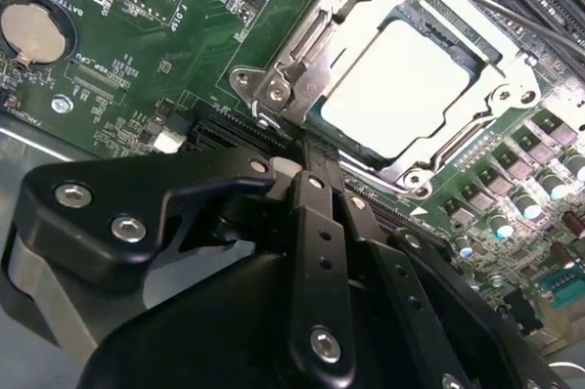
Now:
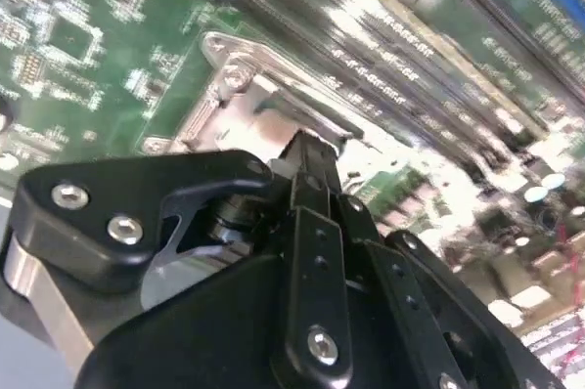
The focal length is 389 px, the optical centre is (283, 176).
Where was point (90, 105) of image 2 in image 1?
[170, 24]
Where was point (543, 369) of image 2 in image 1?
on the gripper
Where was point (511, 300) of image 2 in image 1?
out of view
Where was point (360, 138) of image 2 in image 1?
[496, 64]
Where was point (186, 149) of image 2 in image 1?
[285, 79]
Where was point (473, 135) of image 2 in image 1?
out of view
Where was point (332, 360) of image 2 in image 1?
on the gripper
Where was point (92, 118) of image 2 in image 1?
[170, 43]
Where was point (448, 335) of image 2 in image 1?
on the gripper
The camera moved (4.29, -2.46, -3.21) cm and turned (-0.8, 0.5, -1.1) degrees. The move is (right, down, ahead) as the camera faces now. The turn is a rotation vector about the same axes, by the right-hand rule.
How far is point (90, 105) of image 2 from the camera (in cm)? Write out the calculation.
Same point in image 1: (170, 24)
Lens distortion: small
With the camera's turn undone = (170, 24) rotated by (0.8, -0.5, 1.1) degrees = (169, 15)
Parallax in y = 15 - 105 = -90 px
Pixels from centre = 15 - 176 = -161 px
Depth = (focal length × move down - pixels from centre × move ahead) / parallax = (389 × (-2.46) - (-161) × (-3.21)) / (-90) = (-956.94 - 516.81) / (-90) = -1473.75 / (-90) = 16.4 cm
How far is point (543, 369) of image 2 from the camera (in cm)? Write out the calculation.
Same point in image 1: it moves with the camera, so can't triangulate
Depth ≈ 8.9 cm
